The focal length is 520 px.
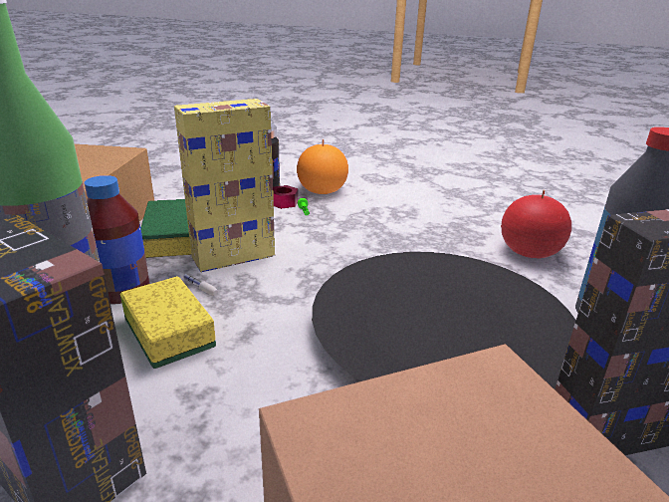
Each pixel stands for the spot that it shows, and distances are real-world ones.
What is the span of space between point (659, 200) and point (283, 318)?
35.9 centimetres

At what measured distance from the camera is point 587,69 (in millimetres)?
1984

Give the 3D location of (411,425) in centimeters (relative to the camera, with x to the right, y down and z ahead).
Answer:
(4.0, 9.2, 27.3)

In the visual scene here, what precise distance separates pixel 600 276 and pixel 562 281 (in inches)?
11.41

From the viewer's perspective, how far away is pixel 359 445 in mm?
261

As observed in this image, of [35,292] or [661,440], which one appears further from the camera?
[661,440]

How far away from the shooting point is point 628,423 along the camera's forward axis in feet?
1.20

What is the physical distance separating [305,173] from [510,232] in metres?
0.31

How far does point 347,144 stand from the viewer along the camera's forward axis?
1048mm

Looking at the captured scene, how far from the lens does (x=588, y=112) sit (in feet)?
4.45

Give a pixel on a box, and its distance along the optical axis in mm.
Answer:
[30,359], 262 mm

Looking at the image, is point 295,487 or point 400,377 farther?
point 400,377

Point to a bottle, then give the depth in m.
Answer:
(116, 236), 0.505 m

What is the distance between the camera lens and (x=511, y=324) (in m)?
0.52

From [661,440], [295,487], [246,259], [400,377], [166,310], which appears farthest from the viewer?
[246,259]

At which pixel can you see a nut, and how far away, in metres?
[285, 196], 0.753 metres

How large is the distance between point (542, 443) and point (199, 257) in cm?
42.2

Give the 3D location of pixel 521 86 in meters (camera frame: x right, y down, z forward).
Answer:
(0.551, -0.487, 1.541)

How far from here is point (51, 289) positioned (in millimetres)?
260

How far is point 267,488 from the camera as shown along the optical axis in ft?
0.98
